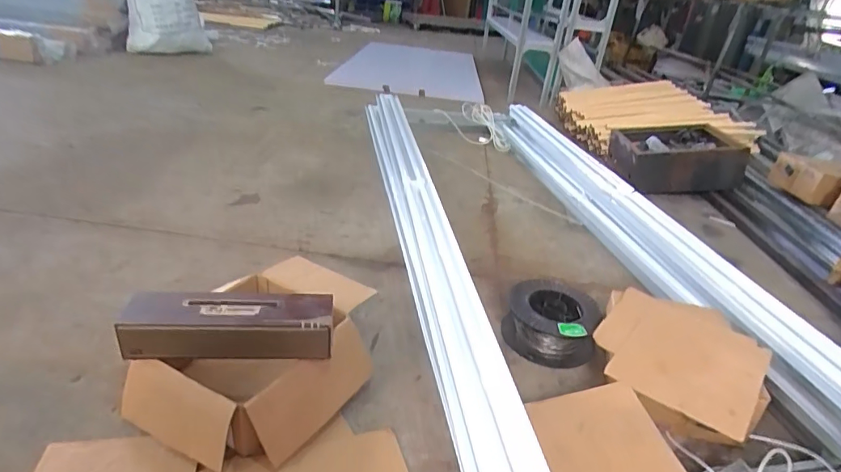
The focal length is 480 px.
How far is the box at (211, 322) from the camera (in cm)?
93.1
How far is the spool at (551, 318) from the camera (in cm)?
125.1
